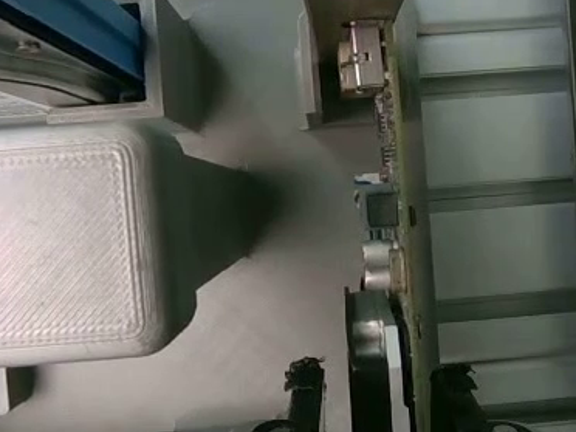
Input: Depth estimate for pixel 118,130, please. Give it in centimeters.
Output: about 7.4 centimeters
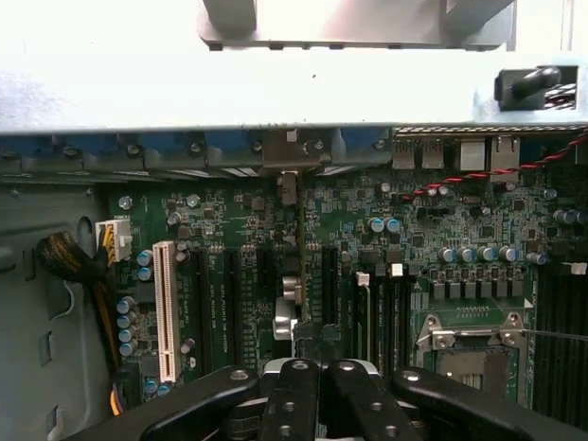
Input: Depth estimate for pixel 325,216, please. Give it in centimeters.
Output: about 23.7 centimeters
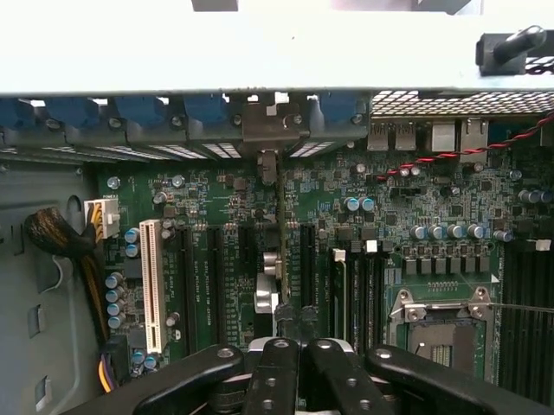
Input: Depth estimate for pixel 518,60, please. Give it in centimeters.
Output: about 7.8 centimeters
